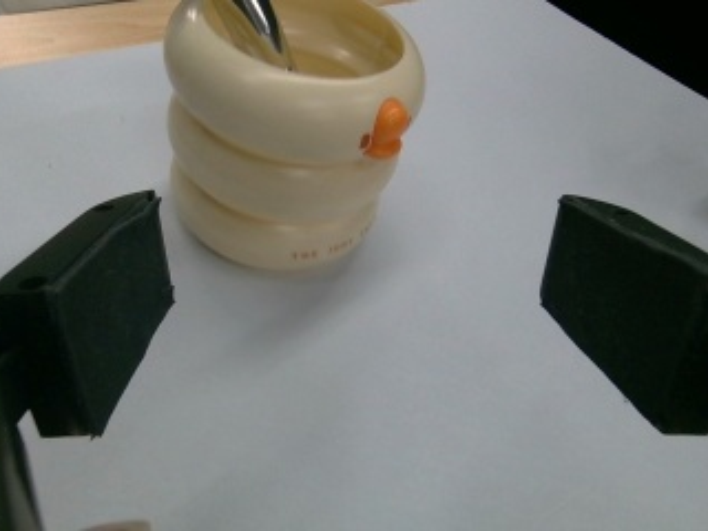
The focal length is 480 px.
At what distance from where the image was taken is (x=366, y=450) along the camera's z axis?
0.612 ft

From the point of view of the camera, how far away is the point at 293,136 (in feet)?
0.530

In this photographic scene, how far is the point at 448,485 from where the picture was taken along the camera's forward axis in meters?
0.186

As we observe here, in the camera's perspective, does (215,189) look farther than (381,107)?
Yes

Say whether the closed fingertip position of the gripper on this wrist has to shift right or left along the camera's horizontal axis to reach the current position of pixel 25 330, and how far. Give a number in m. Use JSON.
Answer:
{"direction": "left", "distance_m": 0.045}

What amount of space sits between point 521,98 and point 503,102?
2.3 centimetres

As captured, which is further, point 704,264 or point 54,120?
point 54,120

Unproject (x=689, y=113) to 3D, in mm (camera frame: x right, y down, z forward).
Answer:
(313, -142, 462)

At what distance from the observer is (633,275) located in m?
0.082

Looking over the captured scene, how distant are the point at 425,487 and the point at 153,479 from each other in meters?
0.099

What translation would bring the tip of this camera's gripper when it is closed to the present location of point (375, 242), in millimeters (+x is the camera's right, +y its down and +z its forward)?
(12, -8, 150)

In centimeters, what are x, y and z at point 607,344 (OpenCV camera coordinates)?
(4.5, 1.4, 8.8)

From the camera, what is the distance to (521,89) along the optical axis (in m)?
0.410

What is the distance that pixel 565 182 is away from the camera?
338 millimetres

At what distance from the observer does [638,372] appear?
8.2 centimetres

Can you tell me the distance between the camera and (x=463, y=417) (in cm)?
20.7

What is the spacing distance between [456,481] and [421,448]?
0.018m

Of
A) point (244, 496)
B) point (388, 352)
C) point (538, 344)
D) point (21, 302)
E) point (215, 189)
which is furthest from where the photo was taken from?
point (538, 344)

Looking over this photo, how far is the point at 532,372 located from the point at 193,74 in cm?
19.3

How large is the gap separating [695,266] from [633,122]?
416 mm

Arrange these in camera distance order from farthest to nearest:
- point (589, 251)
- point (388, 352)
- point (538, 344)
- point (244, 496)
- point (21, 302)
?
point (538, 344) → point (388, 352) → point (244, 496) → point (589, 251) → point (21, 302)

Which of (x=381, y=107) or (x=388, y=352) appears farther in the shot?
(x=388, y=352)

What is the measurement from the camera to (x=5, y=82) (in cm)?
26.2

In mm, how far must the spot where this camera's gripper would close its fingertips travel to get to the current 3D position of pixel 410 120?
90

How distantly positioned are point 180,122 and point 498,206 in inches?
7.82

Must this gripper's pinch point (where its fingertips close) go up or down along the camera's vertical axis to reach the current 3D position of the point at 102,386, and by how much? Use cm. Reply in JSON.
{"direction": "down", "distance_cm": 2.4}

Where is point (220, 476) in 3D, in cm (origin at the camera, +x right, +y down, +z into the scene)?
(-4.7, 7.5, 16.7)
